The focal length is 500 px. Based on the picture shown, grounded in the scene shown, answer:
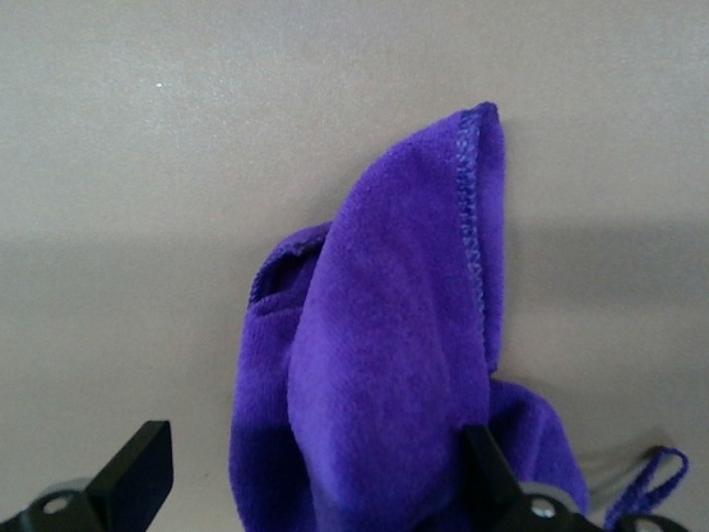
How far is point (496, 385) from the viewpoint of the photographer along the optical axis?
173 mm

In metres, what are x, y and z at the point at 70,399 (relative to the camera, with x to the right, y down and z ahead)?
(-0.120, 0.057, 0.208)

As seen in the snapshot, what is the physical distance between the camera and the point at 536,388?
0.185m

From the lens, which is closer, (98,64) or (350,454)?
(350,454)

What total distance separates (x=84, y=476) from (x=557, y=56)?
25.0 centimetres

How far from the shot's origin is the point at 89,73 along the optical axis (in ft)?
0.596

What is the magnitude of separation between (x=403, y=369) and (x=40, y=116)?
169mm

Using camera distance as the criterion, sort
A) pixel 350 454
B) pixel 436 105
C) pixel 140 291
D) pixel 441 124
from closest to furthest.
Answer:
pixel 350 454 → pixel 441 124 → pixel 436 105 → pixel 140 291

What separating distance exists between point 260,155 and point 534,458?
5.51 inches

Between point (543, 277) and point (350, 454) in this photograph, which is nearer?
point (350, 454)

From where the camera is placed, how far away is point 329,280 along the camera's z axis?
0.133 m

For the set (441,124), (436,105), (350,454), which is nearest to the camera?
(350,454)

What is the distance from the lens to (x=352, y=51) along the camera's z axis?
0.170 metres

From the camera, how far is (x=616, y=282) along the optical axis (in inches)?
6.89

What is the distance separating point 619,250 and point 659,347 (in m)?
0.039

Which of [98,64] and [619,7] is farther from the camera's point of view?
[98,64]

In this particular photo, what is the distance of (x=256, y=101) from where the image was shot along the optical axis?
177 millimetres

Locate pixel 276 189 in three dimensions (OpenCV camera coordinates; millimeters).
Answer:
(-29, -28, 182)

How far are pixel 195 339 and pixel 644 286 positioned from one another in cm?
16.9

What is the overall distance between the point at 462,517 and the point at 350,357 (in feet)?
0.179

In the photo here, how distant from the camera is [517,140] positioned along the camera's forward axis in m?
0.170

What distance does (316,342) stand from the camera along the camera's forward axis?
0.127m

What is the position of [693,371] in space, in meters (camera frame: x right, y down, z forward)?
(0.122, 0.038, 0.178)
